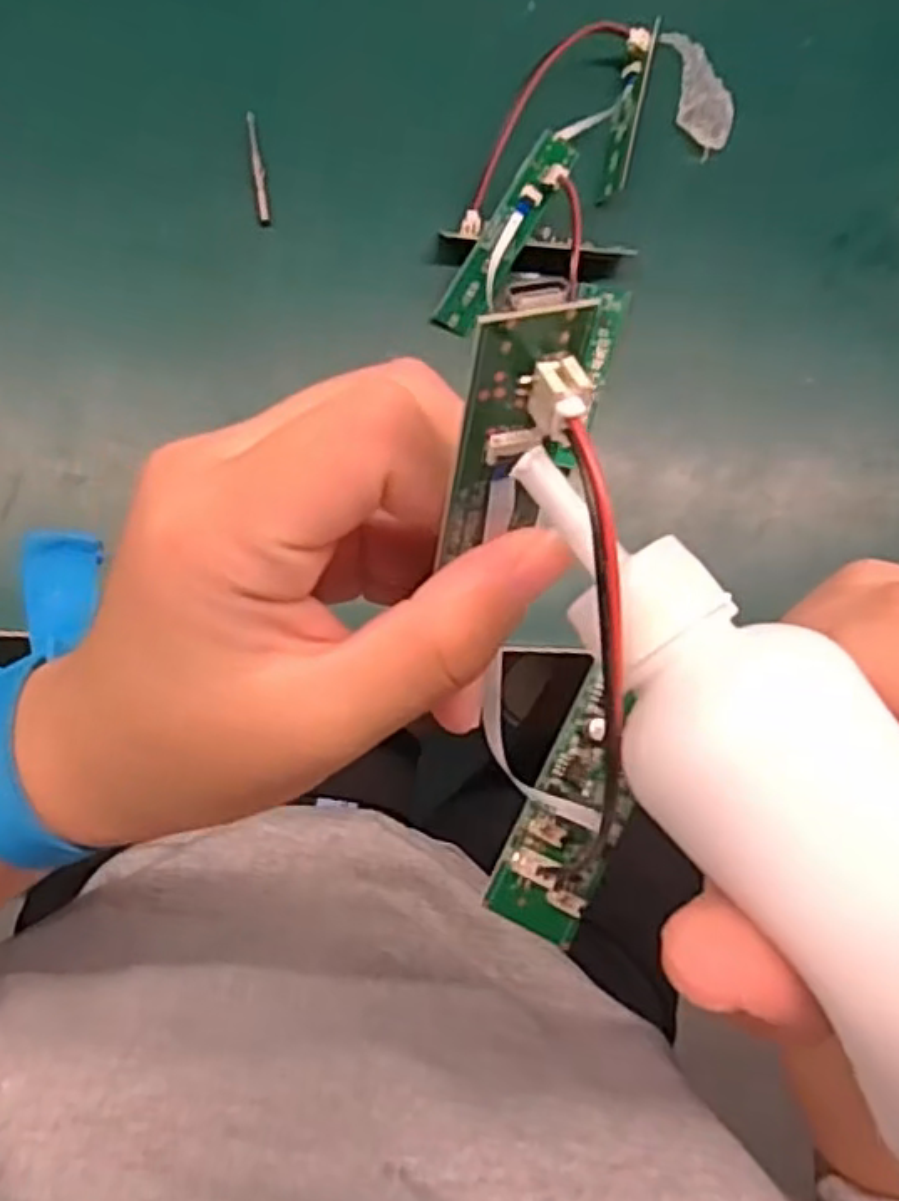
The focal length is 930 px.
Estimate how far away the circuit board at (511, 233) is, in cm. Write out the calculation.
Endpoints: (562, 136), (450, 332)
True span: about 9.4 cm
Span in the image = sqrt((562 - 450)^2 + (332 - 136)^2) = 226 px
Distance from the camera = focal length * true span / span in the image = 930 * 9.4 / 226 = 38.7 cm
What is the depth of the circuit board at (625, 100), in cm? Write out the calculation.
Endpoints: (644, 27), (605, 203)
True span: about 8.0 cm
Span in the image = sqrt((644 - 605)^2 + (203 - 27)^2) = 180 px
Distance from the camera = focal length * true span / span in the image = 930 * 8.0 / 180 = 41.3 cm
